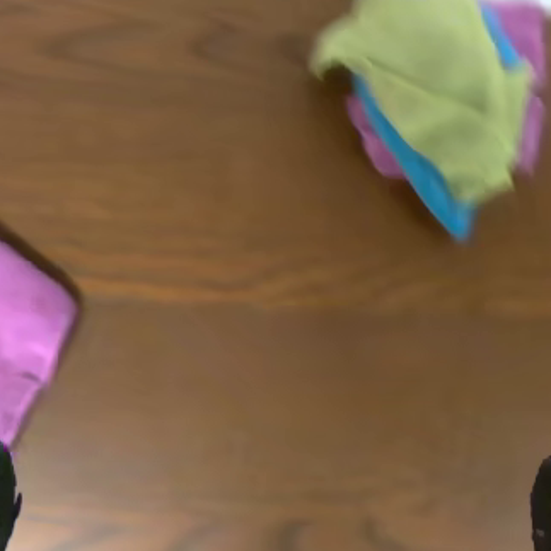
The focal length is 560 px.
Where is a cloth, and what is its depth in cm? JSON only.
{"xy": [410, 40], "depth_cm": 51.3}
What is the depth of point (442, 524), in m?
0.48
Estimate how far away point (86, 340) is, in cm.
46.5
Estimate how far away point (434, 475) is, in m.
0.49
